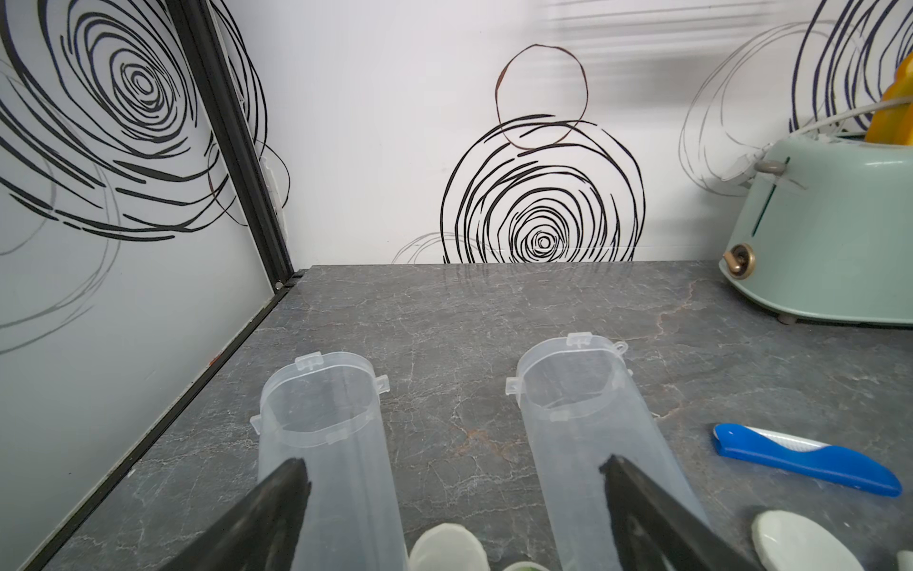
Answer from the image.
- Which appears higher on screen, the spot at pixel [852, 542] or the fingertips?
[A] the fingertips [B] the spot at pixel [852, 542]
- A
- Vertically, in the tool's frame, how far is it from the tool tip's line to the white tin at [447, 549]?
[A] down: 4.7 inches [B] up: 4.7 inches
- A
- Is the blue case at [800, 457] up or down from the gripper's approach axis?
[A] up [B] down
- B
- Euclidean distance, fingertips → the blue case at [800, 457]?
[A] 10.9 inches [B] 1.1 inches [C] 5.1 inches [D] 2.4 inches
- A
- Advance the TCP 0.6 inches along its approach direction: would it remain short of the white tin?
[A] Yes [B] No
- A
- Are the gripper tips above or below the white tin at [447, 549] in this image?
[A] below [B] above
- B
